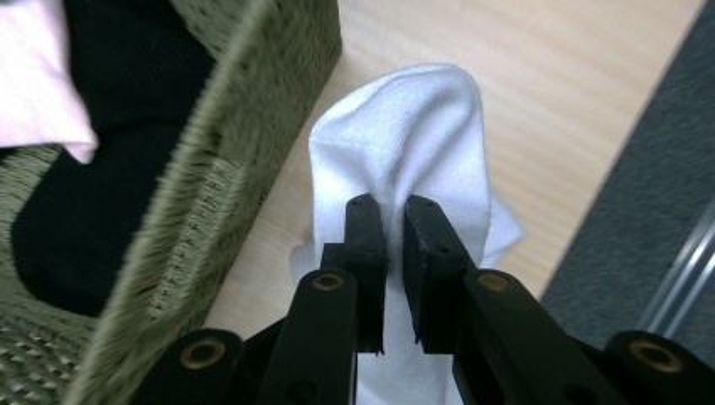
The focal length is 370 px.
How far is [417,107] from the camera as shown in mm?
104

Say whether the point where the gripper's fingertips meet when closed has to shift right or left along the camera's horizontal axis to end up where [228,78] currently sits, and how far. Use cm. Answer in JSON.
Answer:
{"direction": "left", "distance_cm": 4.8}

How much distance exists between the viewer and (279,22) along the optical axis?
0.124 metres

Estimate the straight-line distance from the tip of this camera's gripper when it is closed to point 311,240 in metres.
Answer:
0.126

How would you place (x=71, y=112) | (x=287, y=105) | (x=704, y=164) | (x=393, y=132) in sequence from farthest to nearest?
(x=704, y=164), (x=71, y=112), (x=287, y=105), (x=393, y=132)

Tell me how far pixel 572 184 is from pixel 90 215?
298 millimetres

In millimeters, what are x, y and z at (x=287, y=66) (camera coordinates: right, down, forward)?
(-29, -56, 151)

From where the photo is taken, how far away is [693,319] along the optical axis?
0.904m

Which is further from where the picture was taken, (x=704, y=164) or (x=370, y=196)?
(x=704, y=164)

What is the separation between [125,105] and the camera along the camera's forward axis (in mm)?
211

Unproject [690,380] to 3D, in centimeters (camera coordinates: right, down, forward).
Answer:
(4.6, 2.5, 5.1)

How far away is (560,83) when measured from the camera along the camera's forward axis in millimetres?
222

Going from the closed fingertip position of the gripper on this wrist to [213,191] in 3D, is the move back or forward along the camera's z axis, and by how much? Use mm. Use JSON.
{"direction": "forward", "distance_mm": 31}

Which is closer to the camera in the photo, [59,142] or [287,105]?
[287,105]

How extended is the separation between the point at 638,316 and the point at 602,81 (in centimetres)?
96.6

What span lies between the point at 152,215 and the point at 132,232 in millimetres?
133

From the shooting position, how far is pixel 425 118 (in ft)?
0.367

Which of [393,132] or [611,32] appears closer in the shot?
[393,132]

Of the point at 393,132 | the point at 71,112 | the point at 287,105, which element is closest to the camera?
the point at 393,132

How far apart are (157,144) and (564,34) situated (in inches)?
9.95

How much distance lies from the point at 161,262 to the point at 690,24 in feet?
1.019

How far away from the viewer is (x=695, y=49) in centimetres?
85.5

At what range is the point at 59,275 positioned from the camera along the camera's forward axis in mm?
227

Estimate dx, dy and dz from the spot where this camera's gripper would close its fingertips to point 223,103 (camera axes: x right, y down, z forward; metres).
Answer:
(-0.051, -0.038, 0.004)

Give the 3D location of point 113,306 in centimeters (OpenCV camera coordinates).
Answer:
(-7.7, 3.3, 11.5)

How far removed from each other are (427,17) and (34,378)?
12.20 inches

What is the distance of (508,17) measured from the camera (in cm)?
22.0
